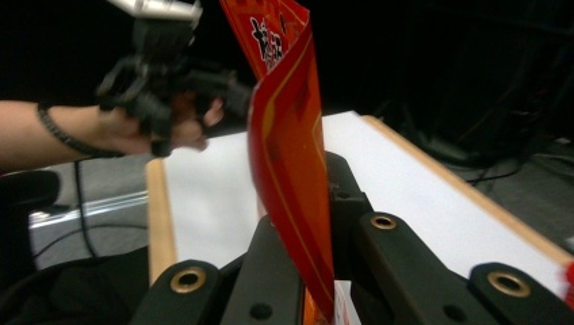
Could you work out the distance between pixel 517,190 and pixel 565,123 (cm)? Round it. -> My estimate is 69 cm.
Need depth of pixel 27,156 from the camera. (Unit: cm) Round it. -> About 38 cm.
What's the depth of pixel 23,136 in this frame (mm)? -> Estimated at 363 mm.
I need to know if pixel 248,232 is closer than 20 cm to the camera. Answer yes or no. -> no
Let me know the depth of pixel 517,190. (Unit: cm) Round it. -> It's 151 cm away.
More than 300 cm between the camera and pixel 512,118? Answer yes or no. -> no
